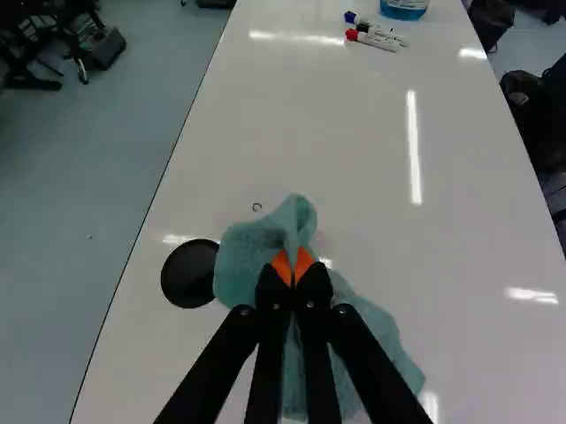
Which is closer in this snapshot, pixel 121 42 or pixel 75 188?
pixel 75 188

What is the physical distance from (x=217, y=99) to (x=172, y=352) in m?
0.416

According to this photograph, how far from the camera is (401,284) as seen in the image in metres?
0.271

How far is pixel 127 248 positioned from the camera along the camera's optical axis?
3.509 ft

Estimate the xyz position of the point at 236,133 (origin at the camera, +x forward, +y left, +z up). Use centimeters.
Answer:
(36.8, 9.6, 15.3)

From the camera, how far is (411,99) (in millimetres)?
396

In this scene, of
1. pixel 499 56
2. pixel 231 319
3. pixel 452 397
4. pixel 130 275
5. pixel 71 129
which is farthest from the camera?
pixel 499 56

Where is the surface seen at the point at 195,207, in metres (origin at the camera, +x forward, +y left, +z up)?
(0.315, 0.145, 0.021)

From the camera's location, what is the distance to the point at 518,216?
0.305 metres

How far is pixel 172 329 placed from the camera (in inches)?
9.94

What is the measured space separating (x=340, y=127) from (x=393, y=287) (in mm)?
273

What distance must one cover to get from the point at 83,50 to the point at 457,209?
7.986 ft

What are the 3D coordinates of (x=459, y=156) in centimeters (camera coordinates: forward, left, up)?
(34.5, -27.8, 10.7)

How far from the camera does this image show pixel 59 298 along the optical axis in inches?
38.38

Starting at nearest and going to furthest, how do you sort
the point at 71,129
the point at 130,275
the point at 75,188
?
1. the point at 130,275
2. the point at 75,188
3. the point at 71,129

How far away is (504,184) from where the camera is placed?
0.326 metres

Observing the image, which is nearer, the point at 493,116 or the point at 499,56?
the point at 493,116

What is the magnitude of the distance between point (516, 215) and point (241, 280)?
402 millimetres

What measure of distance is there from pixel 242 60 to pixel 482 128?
0.483 meters

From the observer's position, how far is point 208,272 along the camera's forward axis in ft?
0.909

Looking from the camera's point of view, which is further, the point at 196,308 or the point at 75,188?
the point at 75,188

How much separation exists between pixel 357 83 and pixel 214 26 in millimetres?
2155

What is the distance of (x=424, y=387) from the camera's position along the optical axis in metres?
0.228
